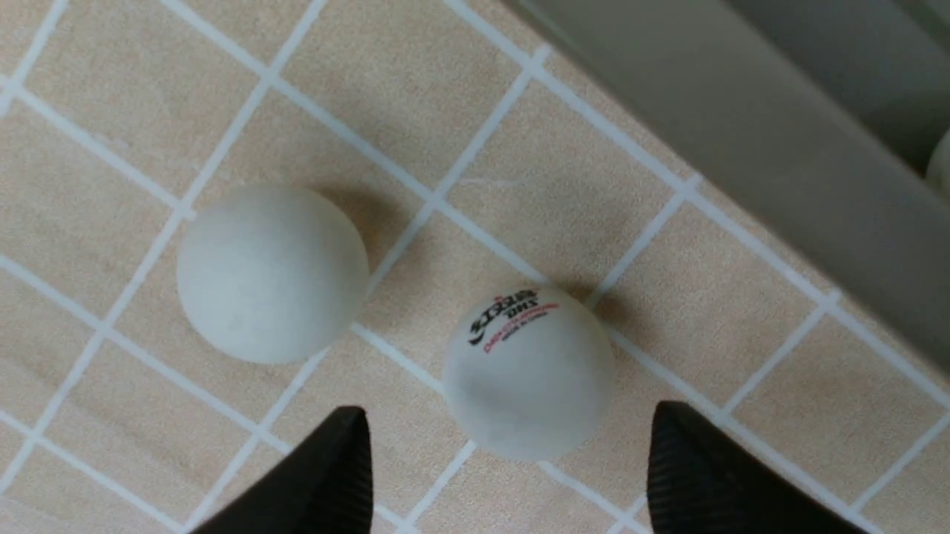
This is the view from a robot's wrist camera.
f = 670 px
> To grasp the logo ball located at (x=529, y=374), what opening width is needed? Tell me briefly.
That'd be about 3.7 cm.
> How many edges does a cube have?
12 edges
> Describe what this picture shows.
White balls rest on a beige tiled surface with pale grout lines, and one of them has dark and red printing on it. A grey container with a raised side fills the upper right, with part of another pale object visible inside it. Two dark gripper fingers reach in from the bottom edge.
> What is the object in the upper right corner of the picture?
It is part of a grey container with a raised side.
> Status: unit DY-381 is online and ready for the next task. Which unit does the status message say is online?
DY-381
